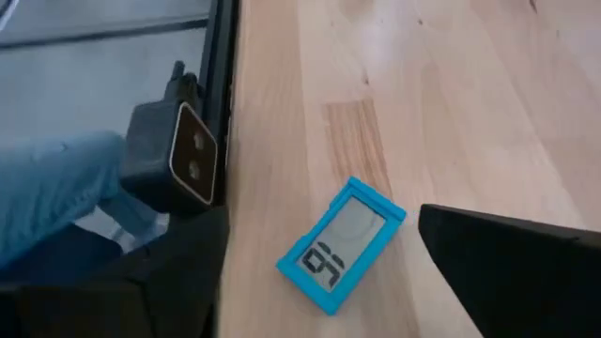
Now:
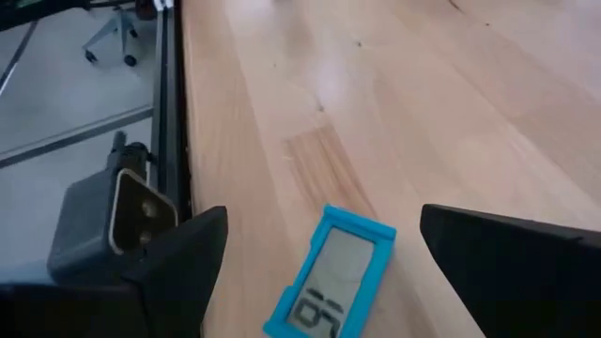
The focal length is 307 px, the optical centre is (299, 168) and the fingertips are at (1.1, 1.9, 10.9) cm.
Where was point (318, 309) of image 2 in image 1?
[324, 260]
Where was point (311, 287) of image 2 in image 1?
[321, 241]
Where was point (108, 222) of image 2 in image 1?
[169, 150]
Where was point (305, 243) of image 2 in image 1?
[325, 204]
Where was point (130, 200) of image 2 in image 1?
[186, 131]
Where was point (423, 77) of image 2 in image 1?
[474, 74]
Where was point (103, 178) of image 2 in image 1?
[168, 109]
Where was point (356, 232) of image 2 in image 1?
[371, 206]
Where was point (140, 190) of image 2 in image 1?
[194, 123]
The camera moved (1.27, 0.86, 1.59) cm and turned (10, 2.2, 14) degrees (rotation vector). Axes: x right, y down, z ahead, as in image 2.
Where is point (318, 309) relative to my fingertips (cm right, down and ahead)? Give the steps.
Match in image 1: (324, 260)
Lens distortion: small
With the camera's turn undone = (324, 260) rotated by (-10, -2.2, -14) degrees = (343, 313)
Disparity in x = 343 - 318 = 25 px
Pixels from centre = 343 - 299 = 44 px
Depth = (focal length * move right - pixels from centre * move ahead) / disparity = (307 * 1.27 - 44 * 1.59) / 25 = (389.89 - 69.96) / 25 = 319.93 / 25 = 12.8 cm
Right of the camera = (x - centre x) * depth / focal length = (318 - 299) * 12.8 / 307 = 0.8 cm
Down from the camera = (y - centre y) * depth / focal length = (309 - 168) * 12.8 / 307 = 5.9 cm
From the fingertips = (right, down, depth) - fingertips = (0.8, 5.9, 12.8) - (1.1, 1.9, 10.9) = (-0.3, 4.0, 1.9) cm
Between the fingers? no
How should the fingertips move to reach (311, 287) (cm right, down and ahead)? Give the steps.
Match in image 1: (321, 241)
Lens distortion: small
With the camera's turn undone = (321, 241) rotated by (-10, -2.2, -14) degrees = (335, 293)
Disparity in x = 335 - 311 = 24 px
Pixels from centre = 335 - 299 = 36 px
Depth = (focal length * move right - pixels from centre * move ahead) / disparity = (307 * 1.27 - 36 * 1.59) / 24 = (389.89 - 57.24) / 24 = 332.65 / 24 = 13.9 cm
Right of the camera = (x - centre x) * depth / focal length = (311 - 299) * 13.9 / 307 = 0.5 cm
Down from the camera = (y - centre y) * depth / focal length = (287 - 168) * 13.9 / 307 = 5.4 cm
From the fingertips = (right, down, depth) - fingertips = (0.5, 5.4, 13.9) - (1.1, 1.9, 10.9) = (-0.6, 3.5, 3.0) cm
Between the fingers? no
